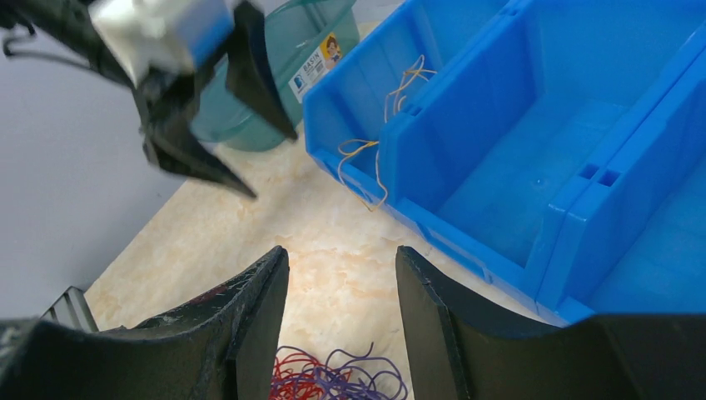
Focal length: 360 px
Input: I want to know how far the spot at (663, 17) is from the spot at (466, 105). I need it in inches. Round it. Format: JSON
Output: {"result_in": 6}
Input: Next: depth of the spot at (338, 122) minus depth of the spot at (663, 17). I need it in inches. Round it. Format: JSON
Output: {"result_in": 7}
Input: Is distance camera to the spot at (550, 158) smaller than 30 inches? Format: JSON
Output: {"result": true}
Input: How much distance separates the camera from the spot at (240, 164) in inches? Round it. Format: JSON
Output: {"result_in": 24}
Input: Tell me how far into the scene the spot at (37, 160) sits, measured from the camera. I need it in inches. Round it. Format: JSON
Output: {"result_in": 22}
Input: How much distance separates the camera from the spot at (535, 270) in inches? Round it. Format: JSON
Output: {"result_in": 9}
